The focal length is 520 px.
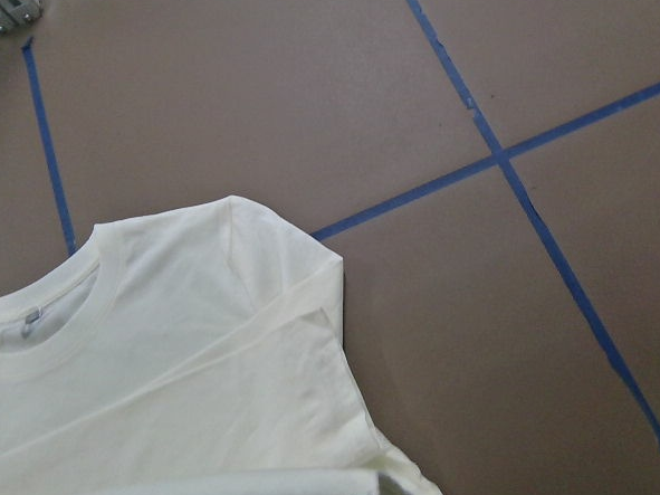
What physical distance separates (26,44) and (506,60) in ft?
1.625

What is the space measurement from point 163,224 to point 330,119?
0.177 m

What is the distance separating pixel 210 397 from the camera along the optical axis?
0.397 m

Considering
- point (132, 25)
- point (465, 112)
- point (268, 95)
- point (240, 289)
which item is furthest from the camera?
point (132, 25)

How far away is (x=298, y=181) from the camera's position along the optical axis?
1.514 feet

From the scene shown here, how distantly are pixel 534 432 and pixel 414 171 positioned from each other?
22.6 centimetres

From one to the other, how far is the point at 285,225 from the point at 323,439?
0.553 ft

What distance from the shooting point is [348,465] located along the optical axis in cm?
36.0

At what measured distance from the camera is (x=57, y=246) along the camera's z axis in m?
0.470

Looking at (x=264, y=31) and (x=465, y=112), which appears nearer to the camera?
(x=465, y=112)

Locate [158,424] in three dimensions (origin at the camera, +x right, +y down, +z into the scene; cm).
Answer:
(-13.2, 13.5, 39.5)

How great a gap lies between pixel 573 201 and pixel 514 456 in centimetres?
20.5

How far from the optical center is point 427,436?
0.377 metres

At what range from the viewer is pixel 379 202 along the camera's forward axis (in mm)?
443

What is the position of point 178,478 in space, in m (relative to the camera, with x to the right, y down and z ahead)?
(-0.112, 0.171, 0.380)

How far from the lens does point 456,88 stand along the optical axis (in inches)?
18.49

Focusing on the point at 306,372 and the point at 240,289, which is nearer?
the point at 306,372

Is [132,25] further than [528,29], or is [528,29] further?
[132,25]

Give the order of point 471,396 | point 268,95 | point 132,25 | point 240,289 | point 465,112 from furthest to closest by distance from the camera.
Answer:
point 132,25 > point 268,95 > point 465,112 > point 240,289 > point 471,396

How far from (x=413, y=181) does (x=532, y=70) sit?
0.152 metres

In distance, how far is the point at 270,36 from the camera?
518 mm

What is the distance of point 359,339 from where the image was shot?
407 millimetres

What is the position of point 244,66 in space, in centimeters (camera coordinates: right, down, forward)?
(-8.5, -17.8, 51.0)
